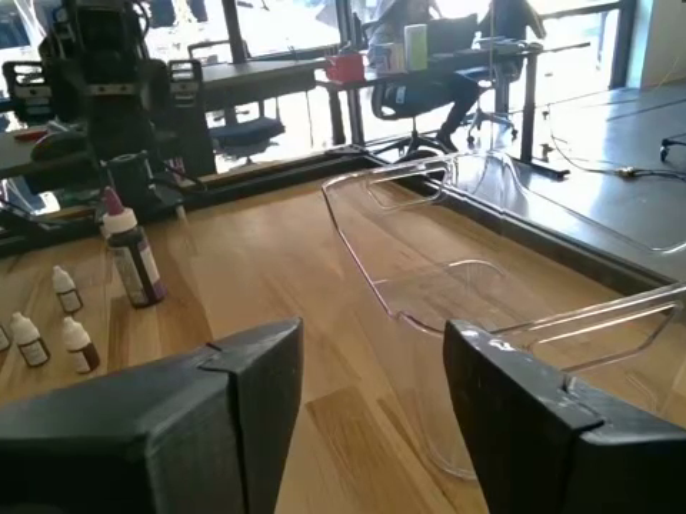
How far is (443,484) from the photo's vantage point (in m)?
0.247

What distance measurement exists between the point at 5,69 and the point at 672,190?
3009 millimetres

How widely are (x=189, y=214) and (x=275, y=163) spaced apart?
0.190m

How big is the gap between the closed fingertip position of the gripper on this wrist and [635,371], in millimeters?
272

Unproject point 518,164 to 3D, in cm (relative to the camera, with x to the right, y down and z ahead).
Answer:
(122.9, -64.7, 325.8)

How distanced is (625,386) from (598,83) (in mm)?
5080

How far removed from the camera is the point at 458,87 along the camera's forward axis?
116.08 inches

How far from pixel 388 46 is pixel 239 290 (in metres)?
2.236

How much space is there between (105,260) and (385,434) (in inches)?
17.56

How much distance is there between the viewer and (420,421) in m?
0.288

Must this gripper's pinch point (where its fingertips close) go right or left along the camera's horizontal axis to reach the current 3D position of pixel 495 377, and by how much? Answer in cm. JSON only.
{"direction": "right", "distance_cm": 1.7}

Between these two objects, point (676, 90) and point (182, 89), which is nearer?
point (182, 89)

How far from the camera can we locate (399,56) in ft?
7.856

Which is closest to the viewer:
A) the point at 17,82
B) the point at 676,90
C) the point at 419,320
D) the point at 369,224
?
the point at 419,320

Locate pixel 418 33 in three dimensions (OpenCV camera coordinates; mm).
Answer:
(381, -1138, 2351)

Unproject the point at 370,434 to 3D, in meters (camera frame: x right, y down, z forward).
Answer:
(0.017, 0.109, 0.284)

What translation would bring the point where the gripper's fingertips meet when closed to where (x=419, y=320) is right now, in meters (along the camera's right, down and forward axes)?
(0.054, 0.034, 0.274)

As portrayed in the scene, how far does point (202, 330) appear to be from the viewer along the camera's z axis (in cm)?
40.9

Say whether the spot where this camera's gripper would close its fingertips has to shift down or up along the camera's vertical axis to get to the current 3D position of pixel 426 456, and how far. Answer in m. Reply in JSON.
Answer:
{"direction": "down", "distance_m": 0.096}

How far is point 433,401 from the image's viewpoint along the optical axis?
0.302 metres

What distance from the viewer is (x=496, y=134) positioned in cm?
354.9

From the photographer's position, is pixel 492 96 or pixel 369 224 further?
pixel 492 96

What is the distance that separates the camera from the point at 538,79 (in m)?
2.982

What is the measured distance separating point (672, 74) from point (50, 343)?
5.490 meters

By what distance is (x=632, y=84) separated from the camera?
452.2 centimetres

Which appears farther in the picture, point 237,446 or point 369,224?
point 369,224

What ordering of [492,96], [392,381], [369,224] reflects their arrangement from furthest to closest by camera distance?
[492,96]
[369,224]
[392,381]
